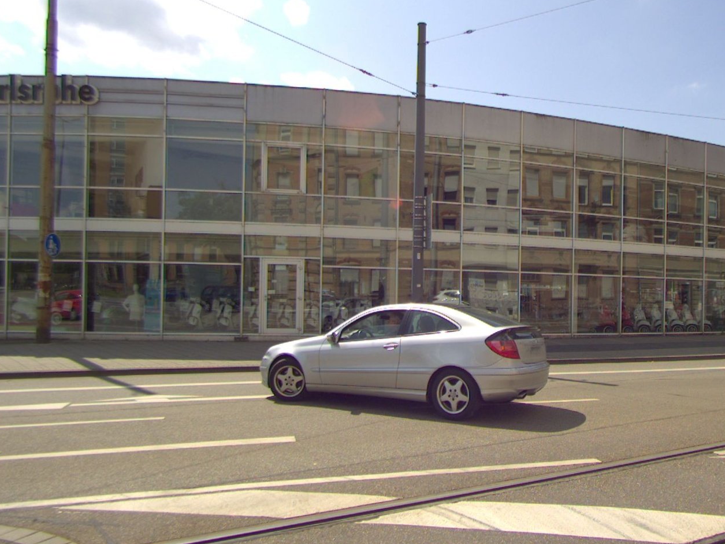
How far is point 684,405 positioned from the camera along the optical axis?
681 centimetres

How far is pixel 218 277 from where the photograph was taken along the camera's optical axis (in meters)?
34.7

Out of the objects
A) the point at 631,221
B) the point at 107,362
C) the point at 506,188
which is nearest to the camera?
the point at 107,362

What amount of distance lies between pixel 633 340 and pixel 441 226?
21.4ft

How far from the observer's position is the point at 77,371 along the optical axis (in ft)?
35.8

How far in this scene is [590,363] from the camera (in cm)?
1166

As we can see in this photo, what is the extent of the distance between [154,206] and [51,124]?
3.54 meters

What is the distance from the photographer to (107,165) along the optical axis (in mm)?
24756

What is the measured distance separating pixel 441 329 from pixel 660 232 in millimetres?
16099

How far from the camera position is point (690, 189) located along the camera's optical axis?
2514 cm

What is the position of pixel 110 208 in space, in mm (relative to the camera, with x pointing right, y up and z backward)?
(-8175, 1977, -20025)

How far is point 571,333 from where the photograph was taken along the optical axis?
17.2m

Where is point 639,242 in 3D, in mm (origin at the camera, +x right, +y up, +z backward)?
(9866, 1028, -19244)

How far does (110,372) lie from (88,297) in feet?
25.5

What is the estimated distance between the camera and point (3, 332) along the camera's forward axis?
16.6 metres

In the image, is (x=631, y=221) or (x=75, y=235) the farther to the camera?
(x=631, y=221)

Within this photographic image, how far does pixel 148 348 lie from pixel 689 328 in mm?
17846

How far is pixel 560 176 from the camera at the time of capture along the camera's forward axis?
22.1 metres

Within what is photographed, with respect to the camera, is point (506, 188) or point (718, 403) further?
point (506, 188)

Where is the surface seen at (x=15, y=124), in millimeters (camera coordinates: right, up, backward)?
(-9622, 3968, -17500)

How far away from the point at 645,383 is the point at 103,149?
19.5 metres

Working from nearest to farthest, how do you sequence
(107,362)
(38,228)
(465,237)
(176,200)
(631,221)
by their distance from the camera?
(107,362) → (38,228) → (176,200) → (465,237) → (631,221)

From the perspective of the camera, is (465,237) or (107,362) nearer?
(107,362)
